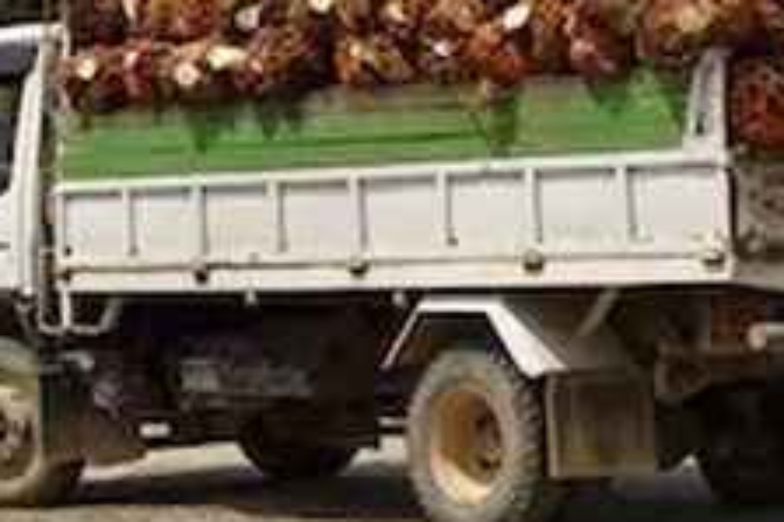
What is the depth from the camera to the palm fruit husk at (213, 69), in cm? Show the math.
Opposite edges: (169, 71), (246, 71)
Actual span across the view ≈ 33.9 cm
Span in the image = 246 - 169 = 77 px
Focal length ≈ 3080 px
Depth = focal length * actual span / span in the image = 3080 * 33.9 / 77 = 1356.0 cm
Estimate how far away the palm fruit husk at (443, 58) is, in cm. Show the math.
Opposite edges: (418, 61), (472, 61)
Actual span across the view ≈ 22.0 cm
Span in the image = 472 - 418 = 54 px
Depth = focal length * actual span / span in the image = 3080 * 22.0 / 54 = 1254.8 cm
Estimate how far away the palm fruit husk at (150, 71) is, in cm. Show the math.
Opposite edges: (146, 40), (146, 109)
Actual span across the view ≈ 31.0 cm
Span in the image = 109 - 40 = 69 px
Depth = focal length * actual span / span in the image = 3080 * 31.0 / 69 = 1383.8 cm
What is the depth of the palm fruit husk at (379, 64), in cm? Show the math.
Opposite edges: (336, 66), (413, 66)
Actual span across the view ≈ 32.5 cm
Span in the image = 413 - 336 = 77 px
Depth = focal length * actual span / span in the image = 3080 * 32.5 / 77 = 1300.0 cm
